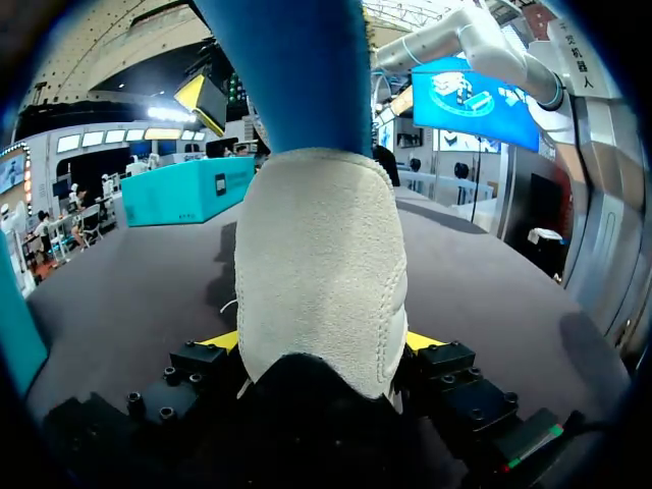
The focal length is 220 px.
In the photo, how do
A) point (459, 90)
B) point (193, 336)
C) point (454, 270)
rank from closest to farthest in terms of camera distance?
point (193, 336) < point (454, 270) < point (459, 90)

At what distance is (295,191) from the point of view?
0.065 metres

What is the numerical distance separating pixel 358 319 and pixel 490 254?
0.346m

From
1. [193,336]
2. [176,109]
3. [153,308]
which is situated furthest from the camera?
[176,109]

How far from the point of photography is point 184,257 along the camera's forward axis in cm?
26.7

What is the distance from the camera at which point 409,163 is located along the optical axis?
4.554 meters

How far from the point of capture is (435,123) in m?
1.196

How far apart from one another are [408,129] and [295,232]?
591.9cm

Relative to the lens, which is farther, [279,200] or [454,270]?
[454,270]

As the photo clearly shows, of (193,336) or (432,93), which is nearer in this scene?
(193,336)

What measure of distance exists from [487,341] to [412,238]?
23.1 cm

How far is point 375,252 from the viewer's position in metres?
0.066

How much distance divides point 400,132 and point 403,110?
65.3 cm

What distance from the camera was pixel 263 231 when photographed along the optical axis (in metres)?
0.068

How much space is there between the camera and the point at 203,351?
0.227 feet

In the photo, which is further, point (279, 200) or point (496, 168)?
point (496, 168)

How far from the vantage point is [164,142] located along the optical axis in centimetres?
424.4

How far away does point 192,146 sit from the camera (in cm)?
474.9

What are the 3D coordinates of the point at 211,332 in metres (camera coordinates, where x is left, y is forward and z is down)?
(0.089, 0.145, 0.066)

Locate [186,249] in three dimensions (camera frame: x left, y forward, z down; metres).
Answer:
(0.217, 0.292, -0.001)

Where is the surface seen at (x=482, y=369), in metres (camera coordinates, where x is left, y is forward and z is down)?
(-0.113, 0.105, 0.086)

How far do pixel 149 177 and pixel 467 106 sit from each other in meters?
1.803

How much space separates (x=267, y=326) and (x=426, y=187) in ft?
14.603
